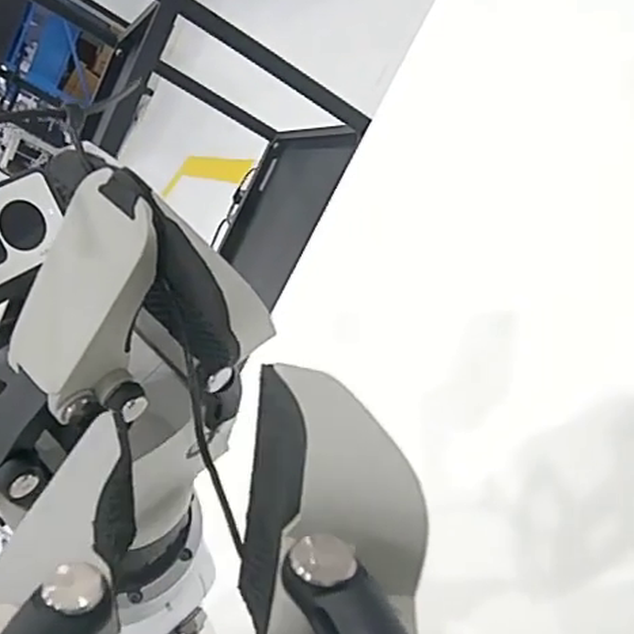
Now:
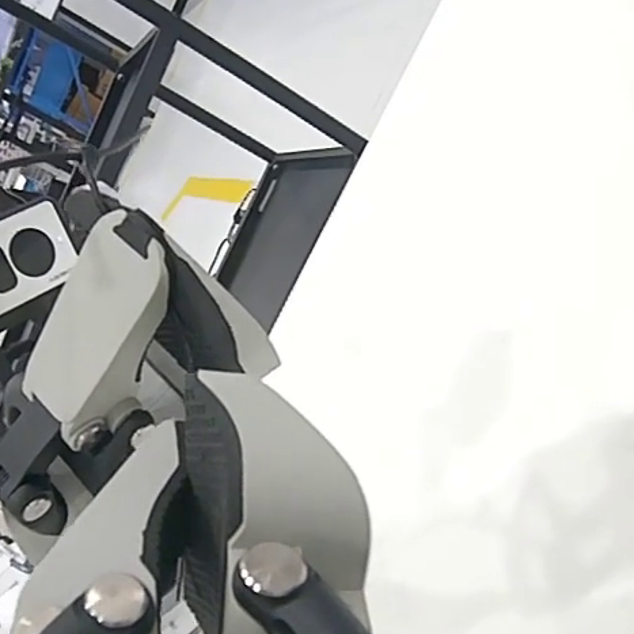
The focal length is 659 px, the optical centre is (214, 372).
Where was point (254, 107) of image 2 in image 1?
[255, 84]
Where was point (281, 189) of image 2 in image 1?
[282, 168]
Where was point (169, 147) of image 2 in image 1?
[167, 124]
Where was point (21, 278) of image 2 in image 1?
[11, 252]
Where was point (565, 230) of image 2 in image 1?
[573, 209]
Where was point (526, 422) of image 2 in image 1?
[531, 404]
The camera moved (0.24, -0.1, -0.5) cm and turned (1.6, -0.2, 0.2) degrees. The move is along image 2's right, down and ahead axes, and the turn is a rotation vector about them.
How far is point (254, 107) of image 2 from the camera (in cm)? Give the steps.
Same point in image 1: (255, 84)
Lens distortion: small
Without the rotation = (255, 84) rotated by (-1.6, 0.2, -0.2) degrees = (256, 105)
Shift in x = 256 − 254 = 2 px, too small to triangulate
Depth ≈ 255.0 cm
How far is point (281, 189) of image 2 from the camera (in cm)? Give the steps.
Same point in image 1: (282, 168)
Lens distortion: small
Without the rotation = (282, 168) rotated by (-1.6, 0.2, -0.2) degrees = (283, 188)
Shift in x = 283 − 281 = 2 px, too small to triangulate
Depth ≈ 113.4 cm
